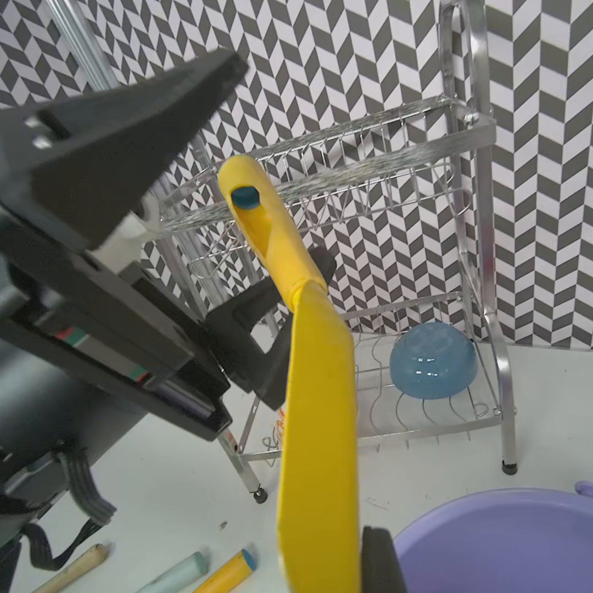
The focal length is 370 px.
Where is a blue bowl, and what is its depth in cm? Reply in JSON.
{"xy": [433, 358], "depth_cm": 44.6}
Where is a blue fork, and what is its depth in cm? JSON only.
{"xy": [211, 587], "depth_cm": 38.1}
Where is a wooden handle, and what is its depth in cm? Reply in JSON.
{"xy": [56, 580], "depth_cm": 44.1}
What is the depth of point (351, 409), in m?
0.092
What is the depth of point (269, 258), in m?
0.135
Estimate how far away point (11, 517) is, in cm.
12.8
